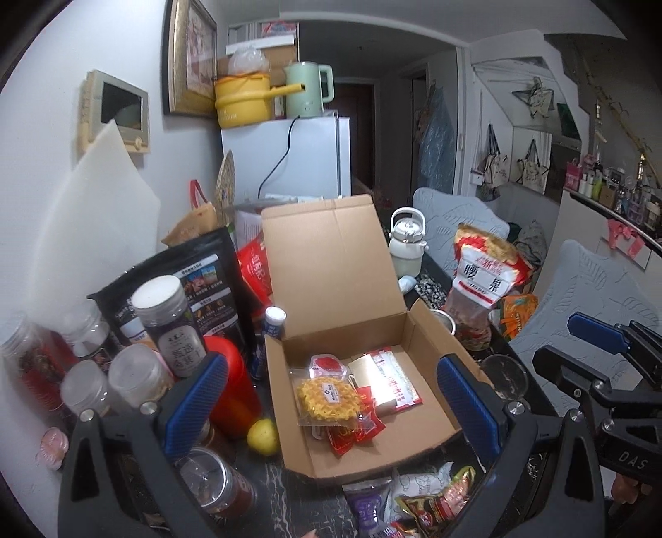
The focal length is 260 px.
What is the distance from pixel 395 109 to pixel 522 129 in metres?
1.794

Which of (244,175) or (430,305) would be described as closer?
(430,305)

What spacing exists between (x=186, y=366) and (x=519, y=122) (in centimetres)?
274.0

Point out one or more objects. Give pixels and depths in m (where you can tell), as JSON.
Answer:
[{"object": "red canister", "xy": [232, 385]}, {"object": "large cashew bag", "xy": [482, 282], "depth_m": 0.415}, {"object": "yellow waffle snack", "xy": [328, 399], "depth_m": 0.320}, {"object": "glass", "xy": [505, 377]}, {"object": "open cardboard box", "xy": [430, 418], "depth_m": 0.352}, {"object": "red-white packet", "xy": [395, 383]}]

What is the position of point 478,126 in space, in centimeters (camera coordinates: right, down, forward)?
(118.7, -122.2, 149.4)

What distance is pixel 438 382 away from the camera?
0.106 meters

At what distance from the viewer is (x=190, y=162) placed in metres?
0.699

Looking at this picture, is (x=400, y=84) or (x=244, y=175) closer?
(x=244, y=175)

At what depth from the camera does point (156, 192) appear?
49.9 cm

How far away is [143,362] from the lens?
6.91 inches

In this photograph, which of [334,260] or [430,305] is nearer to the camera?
[334,260]

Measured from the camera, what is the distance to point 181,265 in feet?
1.009

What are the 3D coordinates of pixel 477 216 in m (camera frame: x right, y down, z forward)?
(0.478, -0.205, 0.708)

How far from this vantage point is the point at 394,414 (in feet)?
1.203

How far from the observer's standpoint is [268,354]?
34.5 cm

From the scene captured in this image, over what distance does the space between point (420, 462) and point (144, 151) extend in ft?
2.554

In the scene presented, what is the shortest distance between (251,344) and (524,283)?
0.511 metres

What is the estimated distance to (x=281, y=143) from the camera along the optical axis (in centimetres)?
87.1
